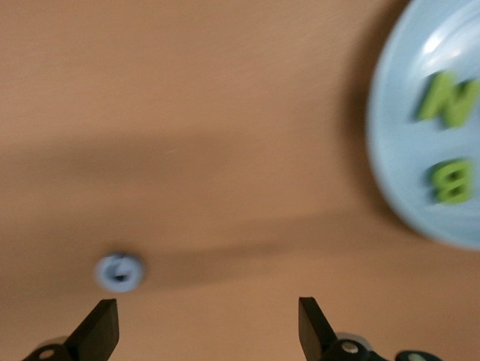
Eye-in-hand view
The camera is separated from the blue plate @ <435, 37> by 191 mm.
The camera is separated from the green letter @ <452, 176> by 215 mm.
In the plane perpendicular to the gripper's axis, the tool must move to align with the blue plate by 142 mm right and 152 mm up.
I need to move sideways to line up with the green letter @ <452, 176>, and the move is 170 mm right.
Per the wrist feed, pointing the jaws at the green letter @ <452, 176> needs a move up.
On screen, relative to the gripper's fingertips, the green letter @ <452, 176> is higher.
